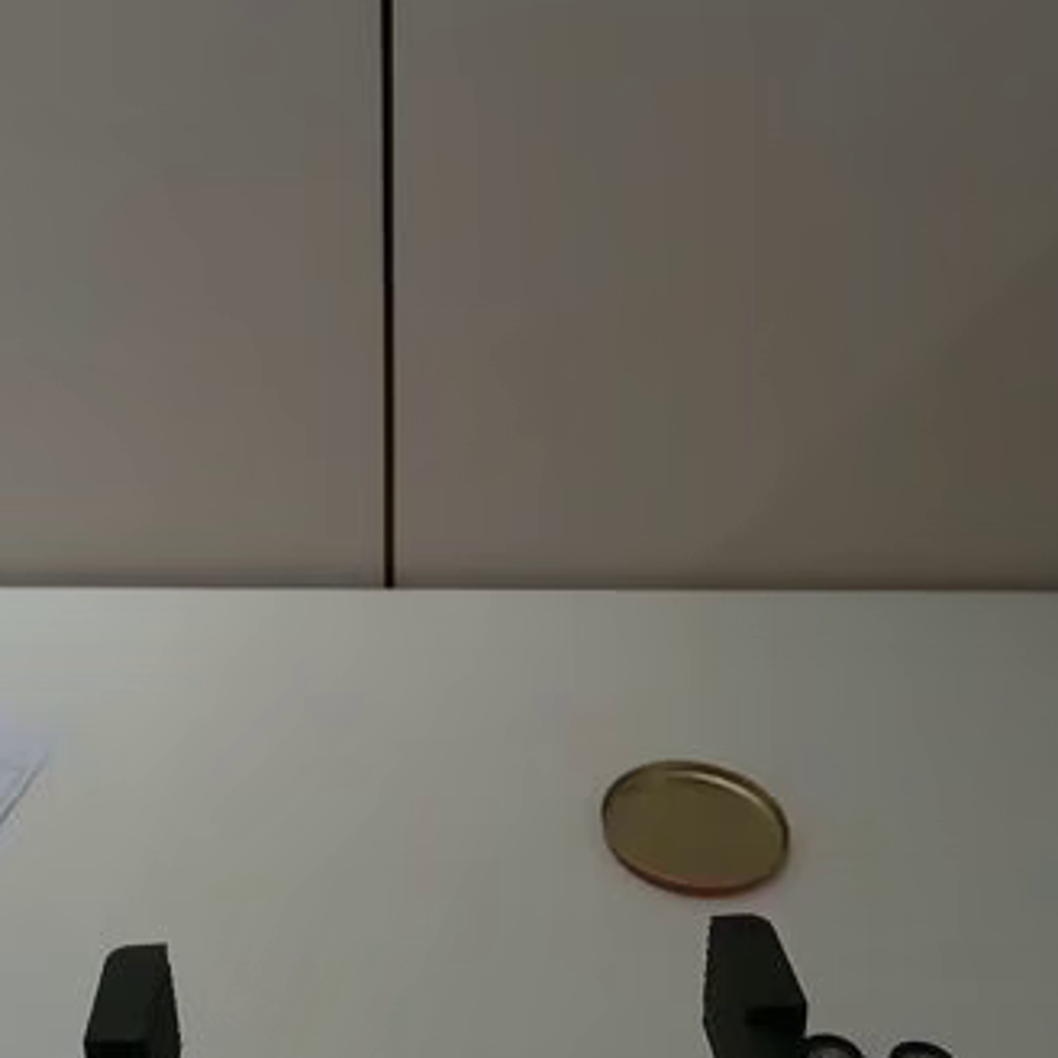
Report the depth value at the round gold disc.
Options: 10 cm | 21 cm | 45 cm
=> 45 cm
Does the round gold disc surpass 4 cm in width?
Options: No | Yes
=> Yes
